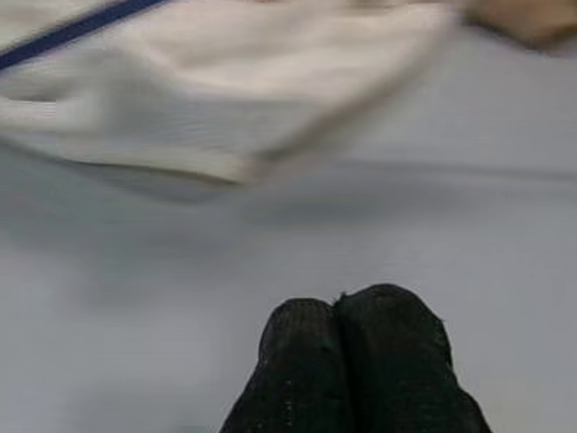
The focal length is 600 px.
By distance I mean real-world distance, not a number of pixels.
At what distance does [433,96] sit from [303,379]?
0.224 metres

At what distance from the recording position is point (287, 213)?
20.3cm

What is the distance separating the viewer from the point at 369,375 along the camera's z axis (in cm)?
7.1

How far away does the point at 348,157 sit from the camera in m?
0.229

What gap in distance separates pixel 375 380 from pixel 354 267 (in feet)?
0.376

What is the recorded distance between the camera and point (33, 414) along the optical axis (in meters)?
0.140

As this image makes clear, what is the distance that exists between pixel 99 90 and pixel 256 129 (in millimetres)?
68

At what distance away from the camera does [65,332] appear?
15.9cm

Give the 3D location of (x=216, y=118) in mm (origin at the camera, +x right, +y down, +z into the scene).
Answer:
(-26, -35, 219)

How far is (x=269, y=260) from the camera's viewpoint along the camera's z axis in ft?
0.607

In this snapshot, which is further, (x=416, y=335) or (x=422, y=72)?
(x=422, y=72)

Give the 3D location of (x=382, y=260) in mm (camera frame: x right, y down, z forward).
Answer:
(29, 14, 187)

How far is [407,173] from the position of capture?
223 mm

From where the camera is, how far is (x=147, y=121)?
22.0 centimetres

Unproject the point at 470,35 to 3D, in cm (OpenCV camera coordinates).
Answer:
(9.7, -9.5, 32.2)

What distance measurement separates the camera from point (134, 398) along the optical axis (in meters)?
0.144

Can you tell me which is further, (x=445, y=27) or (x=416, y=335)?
(x=445, y=27)

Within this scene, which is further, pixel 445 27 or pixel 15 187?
pixel 445 27

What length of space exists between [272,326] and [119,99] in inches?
6.47

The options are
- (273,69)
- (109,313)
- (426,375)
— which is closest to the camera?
(426,375)

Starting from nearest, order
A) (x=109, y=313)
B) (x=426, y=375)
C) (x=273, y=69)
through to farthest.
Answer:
1. (x=426, y=375)
2. (x=109, y=313)
3. (x=273, y=69)

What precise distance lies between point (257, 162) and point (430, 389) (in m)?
0.157
